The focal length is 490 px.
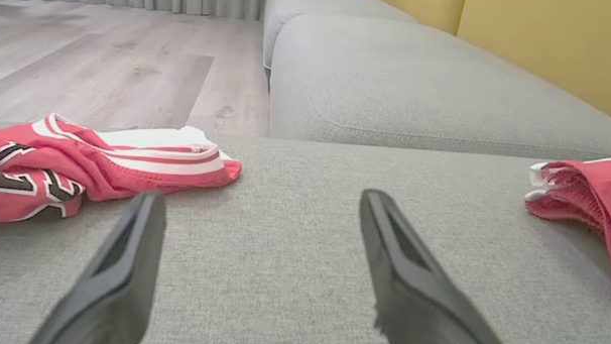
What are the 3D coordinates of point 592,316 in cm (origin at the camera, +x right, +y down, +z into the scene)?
(16.1, 8.1, 28.9)

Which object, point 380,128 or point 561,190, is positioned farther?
point 380,128

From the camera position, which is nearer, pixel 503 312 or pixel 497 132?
pixel 503 312

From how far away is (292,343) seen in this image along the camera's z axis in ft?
0.788

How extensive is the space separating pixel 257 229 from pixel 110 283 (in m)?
0.245

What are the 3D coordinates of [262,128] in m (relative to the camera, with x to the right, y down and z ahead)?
(-0.142, -0.142, 1.610)

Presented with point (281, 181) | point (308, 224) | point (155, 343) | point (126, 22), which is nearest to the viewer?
point (155, 343)

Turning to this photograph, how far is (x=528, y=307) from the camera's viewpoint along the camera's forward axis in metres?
0.288

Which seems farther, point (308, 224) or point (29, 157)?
point (308, 224)

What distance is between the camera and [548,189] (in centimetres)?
36.2

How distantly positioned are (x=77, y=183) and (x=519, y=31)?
1292 mm

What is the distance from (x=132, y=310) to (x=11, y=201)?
0.220 metres

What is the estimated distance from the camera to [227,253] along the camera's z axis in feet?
0.961

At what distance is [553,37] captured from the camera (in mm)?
1173

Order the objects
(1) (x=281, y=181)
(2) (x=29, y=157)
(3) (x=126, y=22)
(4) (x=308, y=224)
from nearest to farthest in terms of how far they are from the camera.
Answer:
(2) (x=29, y=157) < (4) (x=308, y=224) < (1) (x=281, y=181) < (3) (x=126, y=22)

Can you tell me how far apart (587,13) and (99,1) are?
11.264 ft

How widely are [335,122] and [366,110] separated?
0.054m

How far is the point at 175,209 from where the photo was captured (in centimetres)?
33.1

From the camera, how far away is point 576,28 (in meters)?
1.091

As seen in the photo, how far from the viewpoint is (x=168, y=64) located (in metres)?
2.201

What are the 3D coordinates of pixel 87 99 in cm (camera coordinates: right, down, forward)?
(-75.2, -25.1, 163.2)

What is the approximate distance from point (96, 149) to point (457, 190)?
0.931 ft

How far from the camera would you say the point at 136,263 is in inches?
3.27
